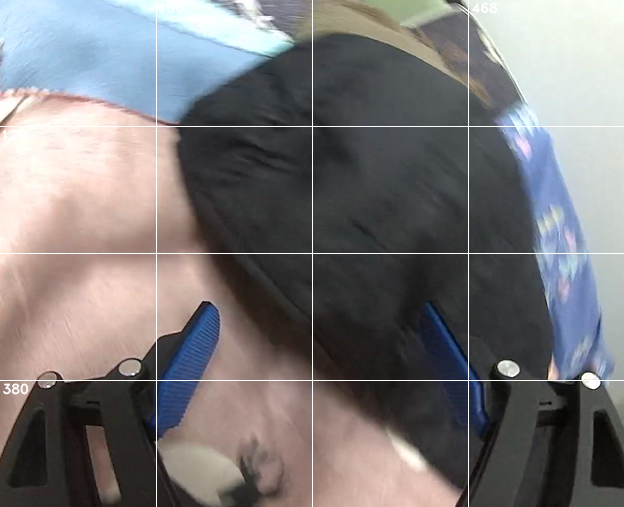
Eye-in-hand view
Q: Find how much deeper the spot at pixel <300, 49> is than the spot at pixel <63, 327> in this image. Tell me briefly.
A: 6.4 centimeters more distance.
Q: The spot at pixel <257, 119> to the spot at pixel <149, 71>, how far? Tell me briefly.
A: Around 7.2 centimeters, point to point.
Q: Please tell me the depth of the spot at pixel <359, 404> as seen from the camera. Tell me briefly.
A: Looks like 20.6 centimeters.
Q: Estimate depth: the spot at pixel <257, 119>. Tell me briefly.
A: 13.5 centimeters or so.
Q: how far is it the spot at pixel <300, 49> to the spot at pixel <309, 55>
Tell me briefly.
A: It comes to 0.8 centimeters.
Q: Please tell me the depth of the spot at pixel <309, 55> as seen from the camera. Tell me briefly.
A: Close to 14.7 centimeters.
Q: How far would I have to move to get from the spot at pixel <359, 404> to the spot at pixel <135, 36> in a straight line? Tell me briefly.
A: Close to 27.5 centimeters.
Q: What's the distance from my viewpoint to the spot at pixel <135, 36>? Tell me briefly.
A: Looks like 12.4 centimeters.
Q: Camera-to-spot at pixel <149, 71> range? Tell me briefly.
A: It's about 13.2 centimeters away.
